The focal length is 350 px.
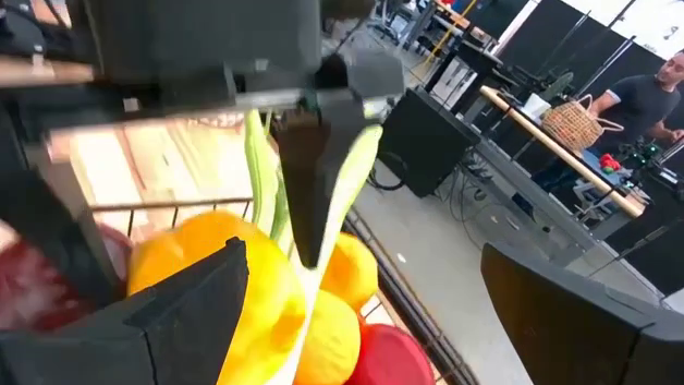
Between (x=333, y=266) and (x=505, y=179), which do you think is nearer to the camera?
(x=333, y=266)

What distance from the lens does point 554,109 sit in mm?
2322

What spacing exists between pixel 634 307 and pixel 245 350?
0.127 metres

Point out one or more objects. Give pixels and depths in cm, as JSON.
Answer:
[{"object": "long bench", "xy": [536, 125], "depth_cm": 230.2}, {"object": "dark shirt", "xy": [657, 93], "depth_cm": 215.7}, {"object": "wicker bag", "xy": [572, 122], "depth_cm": 220.8}]

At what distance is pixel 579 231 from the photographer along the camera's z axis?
91.19 inches

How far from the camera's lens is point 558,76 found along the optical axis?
246.6 centimetres

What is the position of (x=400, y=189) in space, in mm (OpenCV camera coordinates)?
(422, -24, 2568)

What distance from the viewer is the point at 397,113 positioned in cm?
253.1

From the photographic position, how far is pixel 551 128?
2279mm

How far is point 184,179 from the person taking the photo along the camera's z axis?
1.483 ft

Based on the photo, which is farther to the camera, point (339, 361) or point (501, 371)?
point (501, 371)

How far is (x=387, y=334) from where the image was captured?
0.843 ft

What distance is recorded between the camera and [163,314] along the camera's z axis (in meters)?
0.062

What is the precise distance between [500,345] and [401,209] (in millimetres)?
964

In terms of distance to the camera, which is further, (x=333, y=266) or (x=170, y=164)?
(x=170, y=164)

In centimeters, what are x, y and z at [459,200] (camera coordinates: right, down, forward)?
(94.3, 6.1, 285.1)

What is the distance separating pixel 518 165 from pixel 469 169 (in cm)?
34.4

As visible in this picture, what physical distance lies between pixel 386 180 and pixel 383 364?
228.5 cm
